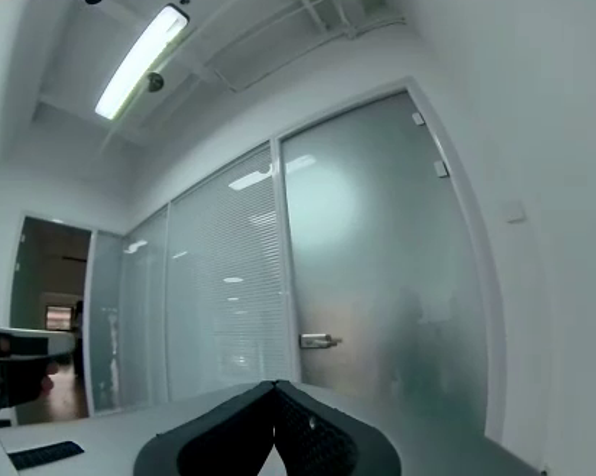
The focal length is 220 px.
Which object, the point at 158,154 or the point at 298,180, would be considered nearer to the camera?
the point at 298,180

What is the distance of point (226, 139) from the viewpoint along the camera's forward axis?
5.607 ft

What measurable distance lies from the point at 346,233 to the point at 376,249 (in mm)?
170

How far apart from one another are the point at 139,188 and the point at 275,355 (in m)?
2.57

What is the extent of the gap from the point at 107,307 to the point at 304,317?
2.23 m

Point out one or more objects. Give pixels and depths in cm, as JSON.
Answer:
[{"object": "handle", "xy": [317, 342], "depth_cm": 98.9}]

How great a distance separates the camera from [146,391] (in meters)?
1.37

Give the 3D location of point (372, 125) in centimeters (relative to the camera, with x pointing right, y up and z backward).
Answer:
(43.3, 65.4, -121.5)

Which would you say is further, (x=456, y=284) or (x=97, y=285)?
(x=97, y=285)

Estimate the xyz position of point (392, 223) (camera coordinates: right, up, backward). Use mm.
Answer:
(445, 75, -1015)

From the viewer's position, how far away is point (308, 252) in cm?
115.5

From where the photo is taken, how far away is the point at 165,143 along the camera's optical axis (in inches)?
90.04

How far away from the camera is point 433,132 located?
1024mm

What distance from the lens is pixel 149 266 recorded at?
1.75m

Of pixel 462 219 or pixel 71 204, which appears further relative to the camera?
pixel 71 204

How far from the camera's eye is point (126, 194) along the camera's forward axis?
240.1 centimetres

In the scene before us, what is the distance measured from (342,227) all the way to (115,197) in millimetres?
2809

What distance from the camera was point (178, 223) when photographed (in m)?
1.70
